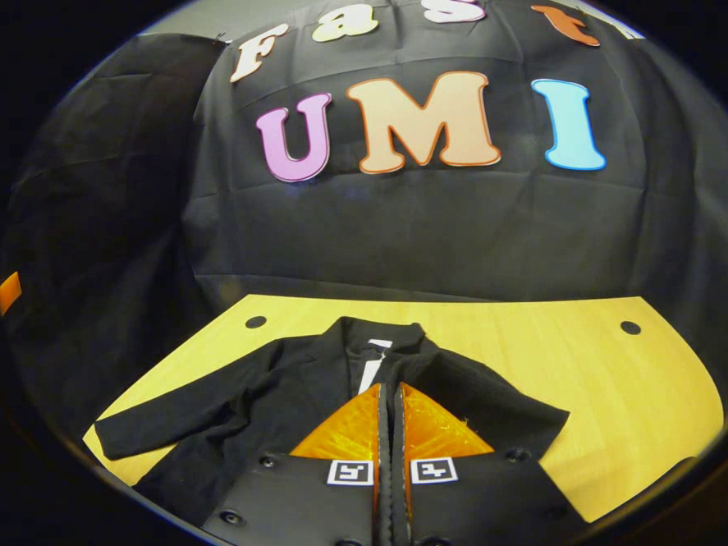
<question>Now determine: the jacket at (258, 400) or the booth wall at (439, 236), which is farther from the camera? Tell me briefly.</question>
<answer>the booth wall</answer>
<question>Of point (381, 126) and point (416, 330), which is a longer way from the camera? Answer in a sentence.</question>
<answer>Point (381, 126) is farther.</answer>
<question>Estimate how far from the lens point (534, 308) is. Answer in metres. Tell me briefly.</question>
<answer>Looks like 0.491 m.</answer>
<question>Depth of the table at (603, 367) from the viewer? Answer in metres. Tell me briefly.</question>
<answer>Depth: 0.270 m.</answer>
